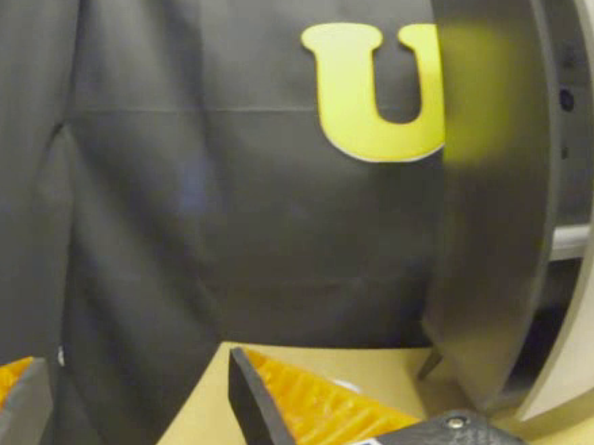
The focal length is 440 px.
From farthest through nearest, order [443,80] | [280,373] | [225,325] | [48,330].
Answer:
[225,325] → [48,330] → [443,80] → [280,373]

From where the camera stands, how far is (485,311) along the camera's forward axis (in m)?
0.555

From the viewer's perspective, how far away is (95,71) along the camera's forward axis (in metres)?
0.868

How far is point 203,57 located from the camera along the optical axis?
2.943ft

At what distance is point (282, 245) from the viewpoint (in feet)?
3.167

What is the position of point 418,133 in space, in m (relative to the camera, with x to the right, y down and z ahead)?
(0.273, -0.200, 0.904)

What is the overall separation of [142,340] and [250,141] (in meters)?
0.614

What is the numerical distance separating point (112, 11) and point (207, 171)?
512mm

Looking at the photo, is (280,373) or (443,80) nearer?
(280,373)

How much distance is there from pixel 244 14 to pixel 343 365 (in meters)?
0.915

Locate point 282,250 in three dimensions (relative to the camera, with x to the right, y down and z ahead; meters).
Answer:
(-0.031, 0.071, 0.968)

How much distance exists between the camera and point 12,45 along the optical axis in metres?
0.658

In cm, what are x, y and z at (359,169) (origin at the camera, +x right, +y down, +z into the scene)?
(13.8, -12.2, 93.2)

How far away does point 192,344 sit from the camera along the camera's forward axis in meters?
1.021

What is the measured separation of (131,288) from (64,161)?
1.263 ft

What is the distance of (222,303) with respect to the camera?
994mm

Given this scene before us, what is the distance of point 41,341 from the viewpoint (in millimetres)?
817

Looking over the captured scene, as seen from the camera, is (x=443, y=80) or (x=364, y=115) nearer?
(x=443, y=80)

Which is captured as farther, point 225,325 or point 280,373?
point 225,325

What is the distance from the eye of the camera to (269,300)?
994 millimetres

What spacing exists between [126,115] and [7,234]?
16.11 inches

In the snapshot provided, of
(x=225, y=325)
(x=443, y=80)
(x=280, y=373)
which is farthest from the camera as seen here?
(x=225, y=325)

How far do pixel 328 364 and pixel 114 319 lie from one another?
0.528 meters
